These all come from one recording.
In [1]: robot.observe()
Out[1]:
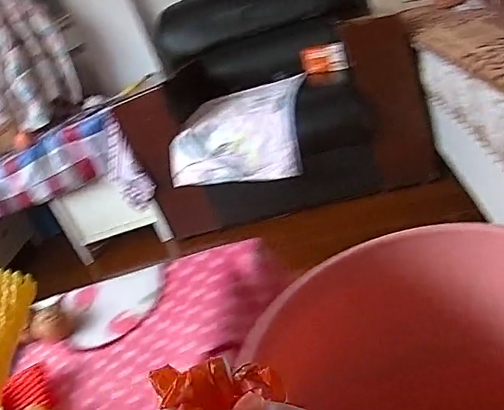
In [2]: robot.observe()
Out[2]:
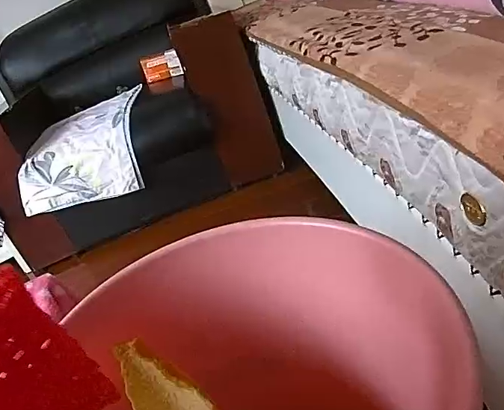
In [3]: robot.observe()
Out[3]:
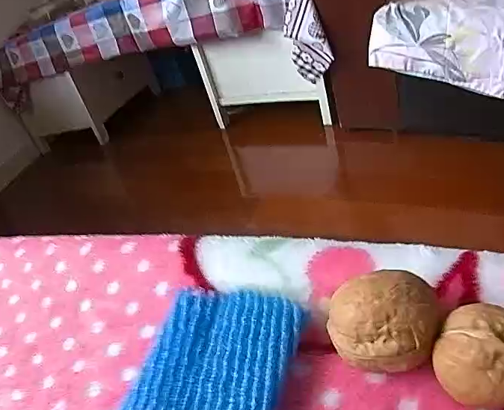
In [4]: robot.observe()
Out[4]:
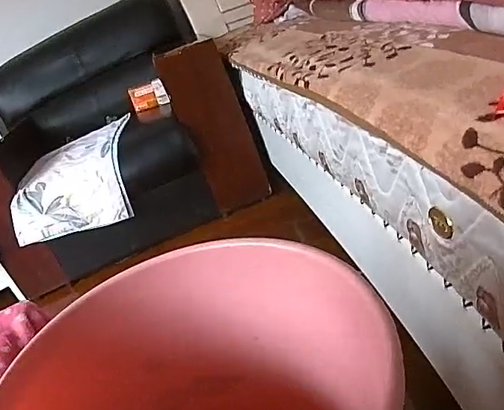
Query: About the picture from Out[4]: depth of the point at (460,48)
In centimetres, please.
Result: That's 55.2 cm.
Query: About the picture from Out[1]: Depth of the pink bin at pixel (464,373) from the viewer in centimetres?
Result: The camera is 31.5 cm from the pink bin at pixel (464,373).
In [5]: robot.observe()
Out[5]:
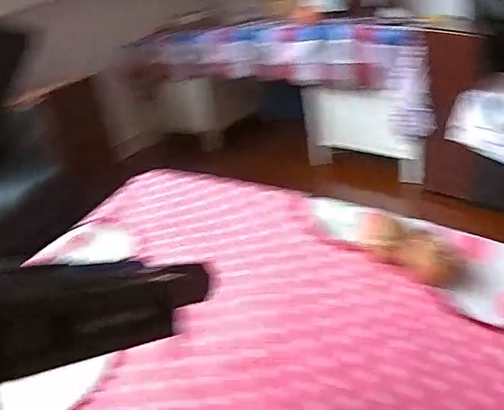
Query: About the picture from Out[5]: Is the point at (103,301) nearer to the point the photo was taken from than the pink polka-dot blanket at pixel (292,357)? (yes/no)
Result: Yes.
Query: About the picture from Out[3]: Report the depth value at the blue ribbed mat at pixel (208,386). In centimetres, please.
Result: The blue ribbed mat at pixel (208,386) sits about 14.9 cm away.
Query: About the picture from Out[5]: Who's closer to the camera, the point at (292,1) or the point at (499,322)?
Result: That's the point at (499,322).
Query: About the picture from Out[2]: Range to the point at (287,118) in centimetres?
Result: The point at (287,118) sits about 129.0 cm away.
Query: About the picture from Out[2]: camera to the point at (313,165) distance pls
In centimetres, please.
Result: Close to 120.2 cm.
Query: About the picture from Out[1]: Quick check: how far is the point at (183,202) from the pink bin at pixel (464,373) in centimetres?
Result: Roughly 127.6 cm in a straight line.
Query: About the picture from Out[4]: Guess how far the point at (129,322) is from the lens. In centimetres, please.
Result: About 29.1 cm from the camera.
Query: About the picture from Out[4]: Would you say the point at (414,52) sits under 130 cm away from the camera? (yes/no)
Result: Yes.
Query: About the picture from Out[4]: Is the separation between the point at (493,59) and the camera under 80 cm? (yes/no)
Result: Yes.
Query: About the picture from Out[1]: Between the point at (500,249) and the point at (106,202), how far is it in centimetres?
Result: They're about 152.6 cm apart.
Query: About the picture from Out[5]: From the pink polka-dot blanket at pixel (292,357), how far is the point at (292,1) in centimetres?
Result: Around 174.6 cm, point to point.
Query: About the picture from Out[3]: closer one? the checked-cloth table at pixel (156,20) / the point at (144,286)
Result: The point at (144,286), it seems.
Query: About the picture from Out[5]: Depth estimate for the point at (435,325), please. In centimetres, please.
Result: The point at (435,325) sits about 28.0 cm away.
